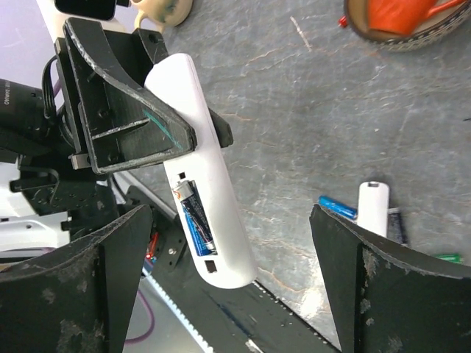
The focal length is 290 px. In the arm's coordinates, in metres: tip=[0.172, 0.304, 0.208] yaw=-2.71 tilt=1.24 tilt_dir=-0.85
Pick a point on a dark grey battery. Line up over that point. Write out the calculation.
Dark grey battery: pixel (396, 234)
Spot straight below the gripper: (353, 229)
Gap right in the picture ≈ 0.041 m
Gap up in the picture ≈ -0.008 m
Picture right, in the arm's axes = (cos(yaw), sin(yaw)) = (cos(-2.71), sin(-2.71)) = (-0.908, -0.418)
Picture up, in the arm's axes = (-sin(yaw), cos(yaw)) = (0.418, -0.908)
Move = gap right · picture right + gap up · picture up = 0.041 · (-0.908, -0.418) + (-0.008) · (0.418, -0.908) = (-0.041, -0.010) m
Goal = tip + move = (0.172, 0.304) + (-0.041, -0.010) = (0.131, 0.294) m
Distance to move = √((-0.041)² + (-0.010)²) = 0.042 m
Already lined up (within 0.02 m)? 0.042 ≥ 0.02, so no
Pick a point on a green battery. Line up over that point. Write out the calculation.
Green battery: pixel (457, 257)
Spot straight below the gripper: (353, 229)
Gap right in the picture ≈ 0.083 m
Gap up in the picture ≈ -0.027 m
Picture right, in the arm's axes = (cos(yaw), sin(yaw)) = (cos(-2.71), sin(-2.71)) = (-0.908, -0.418)
Picture up, in the arm's axes = (-sin(yaw), cos(yaw)) = (0.418, -0.908)
Move = gap right · picture right + gap up · picture up = 0.083 · (-0.908, -0.418) + (-0.027) · (0.418, -0.908) = (-0.087, -0.010) m
Goal = tip + move = (0.172, 0.304) + (-0.087, -0.010) = (0.085, 0.294) m
Distance to move = √((-0.087)² + (-0.010)²) = 0.088 m
Already lined up (within 0.02 m)? 0.088 ≥ 0.02, so no
